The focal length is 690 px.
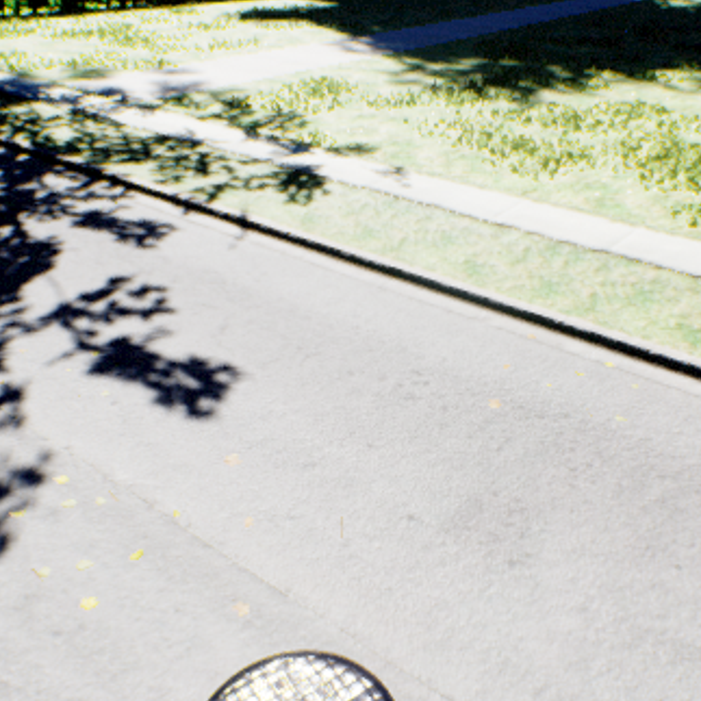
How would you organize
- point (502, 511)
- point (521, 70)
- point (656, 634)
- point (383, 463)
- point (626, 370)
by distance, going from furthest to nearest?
point (521, 70), point (626, 370), point (383, 463), point (502, 511), point (656, 634)

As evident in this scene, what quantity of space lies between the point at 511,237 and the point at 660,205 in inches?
124

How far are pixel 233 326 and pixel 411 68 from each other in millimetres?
15658

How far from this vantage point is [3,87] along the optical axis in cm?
1748

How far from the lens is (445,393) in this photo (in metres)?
6.39

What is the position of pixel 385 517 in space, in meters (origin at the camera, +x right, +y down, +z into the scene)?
(0.26, 1.24, 4.99)

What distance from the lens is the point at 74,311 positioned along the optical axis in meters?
7.91

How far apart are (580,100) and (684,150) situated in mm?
4592

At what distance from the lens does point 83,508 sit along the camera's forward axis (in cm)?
518

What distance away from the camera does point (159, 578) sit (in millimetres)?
4575

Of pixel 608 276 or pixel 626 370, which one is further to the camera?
pixel 608 276

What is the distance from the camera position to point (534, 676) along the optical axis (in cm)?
381

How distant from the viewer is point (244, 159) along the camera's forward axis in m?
12.5

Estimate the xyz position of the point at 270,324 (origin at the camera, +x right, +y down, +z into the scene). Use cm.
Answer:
(-83, -25, 760)

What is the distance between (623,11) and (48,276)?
34.7 m

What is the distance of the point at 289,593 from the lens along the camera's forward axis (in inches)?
174

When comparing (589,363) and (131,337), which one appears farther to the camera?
(131,337)

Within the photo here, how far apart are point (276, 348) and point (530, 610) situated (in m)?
3.87

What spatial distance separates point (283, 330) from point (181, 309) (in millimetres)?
1263

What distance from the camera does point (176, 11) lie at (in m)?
31.1

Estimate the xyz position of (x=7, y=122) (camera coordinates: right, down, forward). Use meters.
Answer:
(-6.59, -4.33, 14.64)

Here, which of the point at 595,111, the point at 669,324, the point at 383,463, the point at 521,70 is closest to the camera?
the point at 383,463

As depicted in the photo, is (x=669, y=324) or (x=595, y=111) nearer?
(x=669, y=324)
